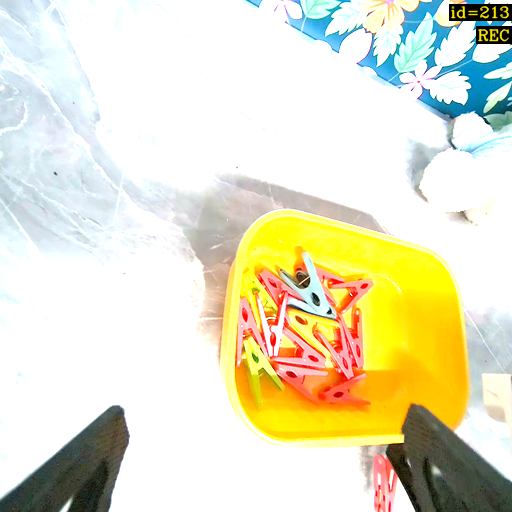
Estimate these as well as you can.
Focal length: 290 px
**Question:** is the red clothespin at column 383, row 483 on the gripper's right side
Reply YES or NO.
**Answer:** YES

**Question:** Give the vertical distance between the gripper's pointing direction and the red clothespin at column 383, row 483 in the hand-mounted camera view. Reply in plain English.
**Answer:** Approximately 21.4 centimetres down.

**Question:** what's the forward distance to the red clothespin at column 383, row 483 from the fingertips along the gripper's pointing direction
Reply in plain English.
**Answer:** Looks like 8.9 centimetres.

